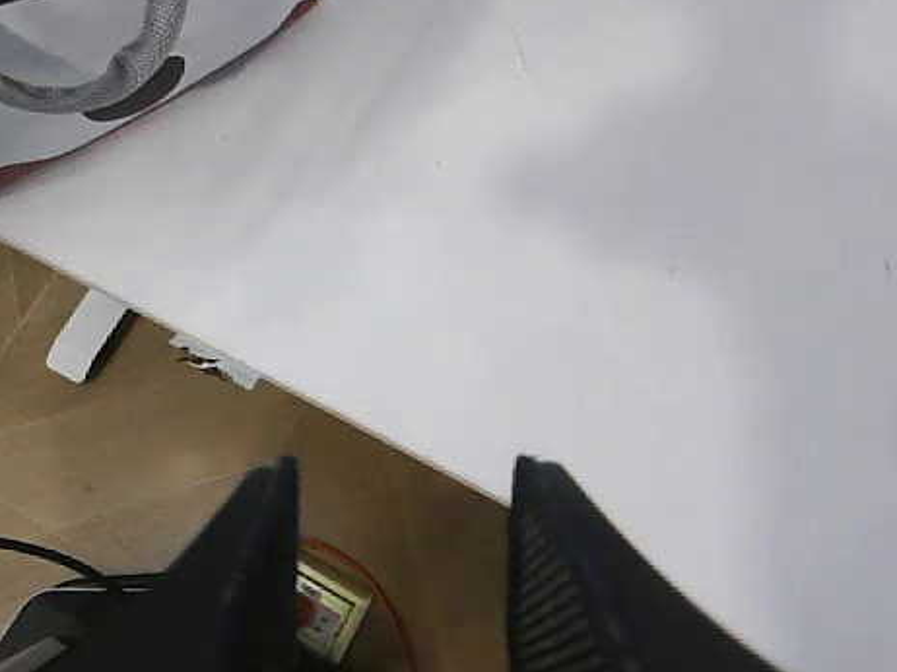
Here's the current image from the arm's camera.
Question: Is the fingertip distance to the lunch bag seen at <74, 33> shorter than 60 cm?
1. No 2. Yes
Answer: 2. Yes

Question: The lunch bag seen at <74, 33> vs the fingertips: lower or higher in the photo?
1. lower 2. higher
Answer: 2. higher

